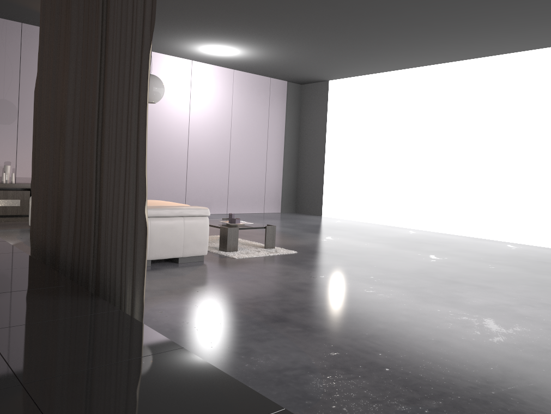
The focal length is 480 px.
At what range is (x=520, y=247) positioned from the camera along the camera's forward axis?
7113 mm

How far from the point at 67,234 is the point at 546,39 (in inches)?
270

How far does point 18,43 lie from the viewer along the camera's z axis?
285 inches

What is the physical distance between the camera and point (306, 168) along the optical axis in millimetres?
11098

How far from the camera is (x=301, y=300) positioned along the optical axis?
352 cm

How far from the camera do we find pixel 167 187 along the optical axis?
9.13 meters

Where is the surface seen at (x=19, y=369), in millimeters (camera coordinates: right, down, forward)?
(-743, 470, 1429)

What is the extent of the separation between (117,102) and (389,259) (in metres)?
3.83

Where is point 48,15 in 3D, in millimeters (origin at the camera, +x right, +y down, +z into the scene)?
(-1618, -1365, 3373)

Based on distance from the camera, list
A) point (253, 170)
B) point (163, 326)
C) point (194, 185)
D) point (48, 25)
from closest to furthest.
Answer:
point (163, 326) → point (48, 25) → point (194, 185) → point (253, 170)

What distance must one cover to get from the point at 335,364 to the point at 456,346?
2.58ft

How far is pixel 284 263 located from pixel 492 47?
505cm

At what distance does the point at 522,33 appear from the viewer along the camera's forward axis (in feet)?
21.5

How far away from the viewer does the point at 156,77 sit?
4822 mm

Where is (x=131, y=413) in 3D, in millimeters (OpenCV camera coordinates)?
(-353, 505, 1209)

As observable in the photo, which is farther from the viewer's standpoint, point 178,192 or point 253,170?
point 253,170

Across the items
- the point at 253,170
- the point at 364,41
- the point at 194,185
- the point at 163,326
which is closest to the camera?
the point at 163,326

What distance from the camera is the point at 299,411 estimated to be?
189 cm

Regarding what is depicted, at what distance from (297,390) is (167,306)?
54.7 inches

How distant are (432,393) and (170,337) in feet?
4.38

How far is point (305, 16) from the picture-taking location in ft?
20.6

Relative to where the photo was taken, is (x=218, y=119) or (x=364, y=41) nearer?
(x=364, y=41)
